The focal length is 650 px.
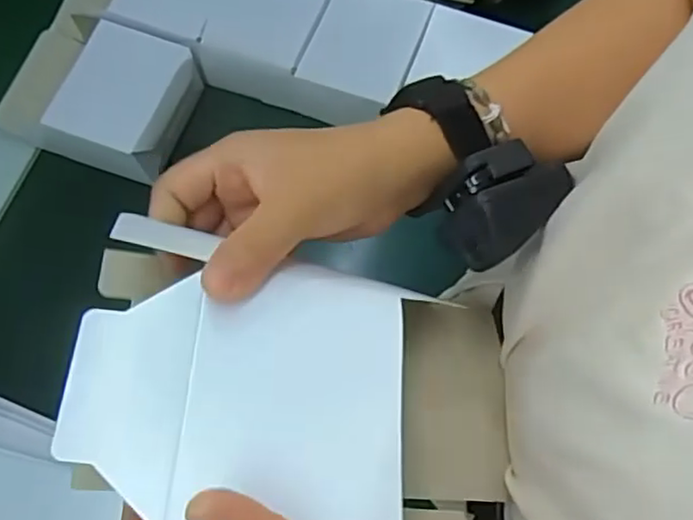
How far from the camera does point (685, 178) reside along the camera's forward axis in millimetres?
190

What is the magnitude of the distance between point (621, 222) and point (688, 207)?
0.026 meters

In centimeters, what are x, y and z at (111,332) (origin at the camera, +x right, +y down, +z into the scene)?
(-8.7, 2.7, 23.8)

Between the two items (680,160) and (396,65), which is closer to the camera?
(680,160)

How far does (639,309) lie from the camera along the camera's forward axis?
20.6 centimetres

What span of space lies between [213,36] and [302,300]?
32.5cm

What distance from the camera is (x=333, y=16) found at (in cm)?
51.6

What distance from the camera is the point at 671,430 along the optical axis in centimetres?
17.5

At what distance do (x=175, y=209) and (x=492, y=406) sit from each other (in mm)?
171

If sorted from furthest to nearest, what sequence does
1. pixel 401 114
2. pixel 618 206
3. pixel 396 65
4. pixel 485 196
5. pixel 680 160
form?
pixel 396 65, pixel 401 114, pixel 485 196, pixel 618 206, pixel 680 160

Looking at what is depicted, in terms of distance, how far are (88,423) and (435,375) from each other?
15.5cm

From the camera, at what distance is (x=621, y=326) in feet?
0.699

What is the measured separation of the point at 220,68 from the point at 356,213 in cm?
30.5

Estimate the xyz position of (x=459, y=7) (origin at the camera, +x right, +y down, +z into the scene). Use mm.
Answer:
(90, -201, 518)

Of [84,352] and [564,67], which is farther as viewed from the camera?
[564,67]

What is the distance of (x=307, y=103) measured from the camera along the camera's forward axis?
52.9cm

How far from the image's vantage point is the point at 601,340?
22.5 cm

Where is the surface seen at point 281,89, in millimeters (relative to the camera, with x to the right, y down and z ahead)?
(-53, -139, 525)

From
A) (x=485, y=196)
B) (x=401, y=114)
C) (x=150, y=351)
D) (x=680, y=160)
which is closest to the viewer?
(x=680, y=160)

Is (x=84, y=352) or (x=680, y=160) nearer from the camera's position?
(x=680, y=160)

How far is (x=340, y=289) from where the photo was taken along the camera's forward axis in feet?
0.877

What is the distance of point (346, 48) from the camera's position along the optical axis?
51.1 centimetres

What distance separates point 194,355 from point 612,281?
0.491 ft
